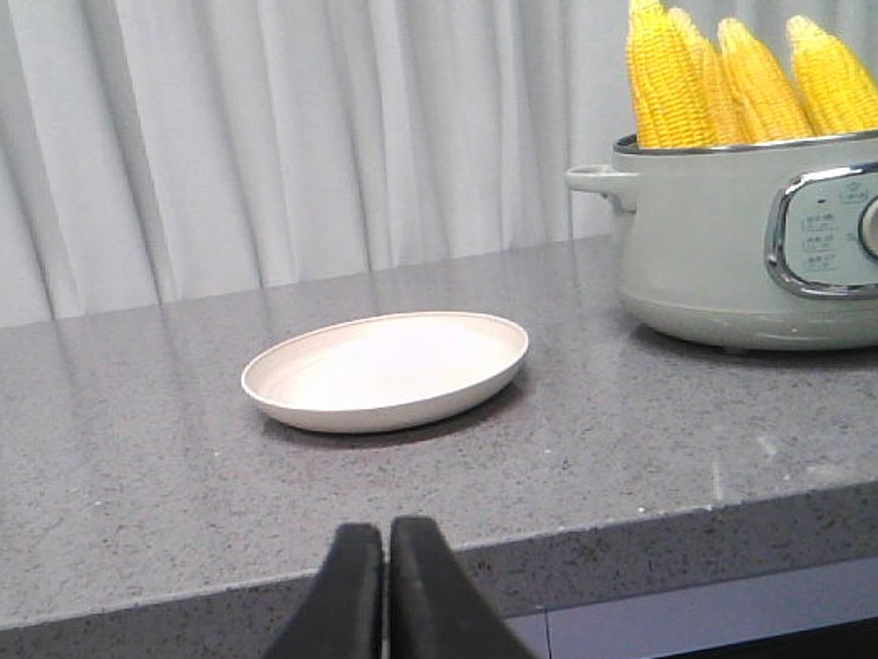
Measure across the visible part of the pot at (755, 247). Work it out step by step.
True size ≈ 12.1 cm
Opposite edges: (751, 146), (760, 347)
Size in the image = sqrt((760 - 751)^2 + (347 - 146)^2) = 201 px
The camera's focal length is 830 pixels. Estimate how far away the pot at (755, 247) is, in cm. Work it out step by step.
Distance = focal length * true size / size in the image = 830 * 12.1 / 201 = 50.0 cm
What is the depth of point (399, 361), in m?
0.619
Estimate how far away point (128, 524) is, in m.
0.449
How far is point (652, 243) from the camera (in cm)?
54.8
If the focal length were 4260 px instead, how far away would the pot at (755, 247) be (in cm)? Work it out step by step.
Distance = focal length * true size / size in the image = 4260 * 12.1 / 201 = 256.4 cm
